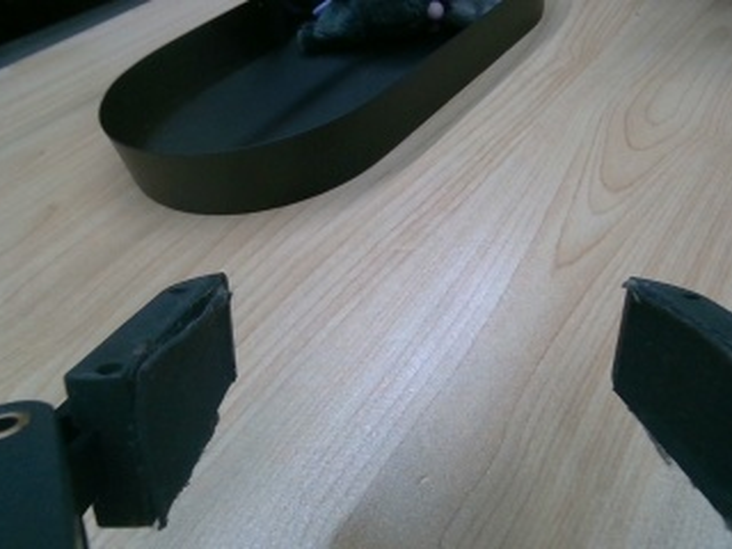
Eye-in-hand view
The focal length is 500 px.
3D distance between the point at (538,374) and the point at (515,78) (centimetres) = 17.8
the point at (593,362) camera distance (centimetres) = 13.9
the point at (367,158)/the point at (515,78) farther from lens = point at (515,78)
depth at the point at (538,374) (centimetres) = 14.0
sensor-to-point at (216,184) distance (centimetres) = 20.4
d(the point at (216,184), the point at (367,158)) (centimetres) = 6.5
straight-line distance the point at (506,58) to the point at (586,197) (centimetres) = 12.8
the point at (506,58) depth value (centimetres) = 27.5
